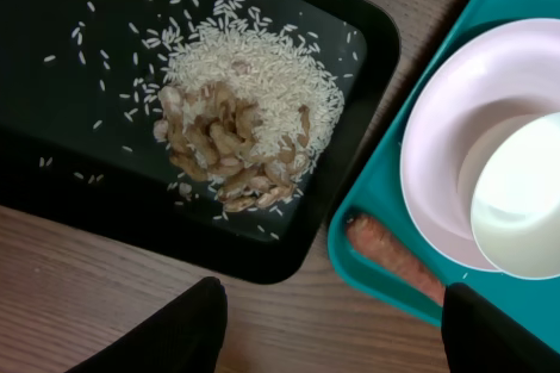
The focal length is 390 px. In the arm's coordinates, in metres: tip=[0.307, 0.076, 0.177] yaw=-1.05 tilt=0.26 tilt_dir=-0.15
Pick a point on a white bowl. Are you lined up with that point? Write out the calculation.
White bowl: at (555, 188)
Going straight down, the gripper lands at: (293, 148)
Offset right in the image ≈ 0.201 m
Offset up in the image ≈ -0.038 m
Image right, in the arm's axes = (cos(yaw), sin(yaw)) = (cos(-1.05), sin(-1.05)) = (0.498, -0.867)
Image up, in the arm's axes = (-sin(yaw), cos(yaw)) = (0.867, 0.498)
Move = offset right × image right + offset up × image up = 0.201 × (0.498, -0.867) + (-0.038) × (0.867, 0.498) = (0.067, -0.193) m
New position = tip + move = (0.307, 0.076) + (0.067, -0.193) = (0.374, -0.117) m
Length of the move = √(0.067² + (-0.193)²) = 0.204 m
Lined up (within 0.02 m)? 0.204 ≥ 0.02, so no
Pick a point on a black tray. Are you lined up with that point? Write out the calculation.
Black tray: at (31, 104)
Going straight down, the gripper lands at: (293, 148)
Offset right in the image ≈ -0.160 m
Offset up in the image ≈ 0.029 m
Image right, in the arm's axes = (cos(yaw), sin(yaw)) = (cos(-1.05), sin(-1.05)) = (0.498, -0.867)
Image up, in the arm's axes = (-sin(yaw), cos(yaw)) = (0.867, 0.498)
Move = offset right × image right + offset up × image up = -0.160 × (0.498, -0.867) + 0.029 × (0.867, 0.498) = (-0.055, 0.153) m
New position = tip + move = (0.307, 0.076) + (-0.055, 0.153) = (0.252, 0.229) m
Length of the move = √((-0.055)² + 0.153²) = 0.163 m
Lined up (within 0.02 m)? 0.163 ≥ 0.02, so no
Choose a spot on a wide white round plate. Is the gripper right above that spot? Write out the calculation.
Wide white round plate: at (540, 66)
Going straight down, the gripper lands at: (293, 148)
Offset right in the image ≈ 0.174 m
Offset up in the image ≈ 0.055 m
Image right, in the arm's axes = (cos(yaw), sin(yaw)) = (cos(-1.05), sin(-1.05)) = (0.498, -0.867)
Image up, in the arm's axes = (-sin(yaw), cos(yaw)) = (0.867, 0.498)
Move = offset right × image right + offset up × image up = 0.174 × (0.498, -0.867) + 0.055 × (0.867, 0.498) = (0.134, -0.123) m
New position = tip + move = (0.307, 0.076) + (0.134, -0.123) = (0.441, -0.047) m
Length of the move = √(0.134² + (-0.123)²) = 0.182 m
Lined up (within 0.02 m)? 0.182 ≥ 0.02, so no
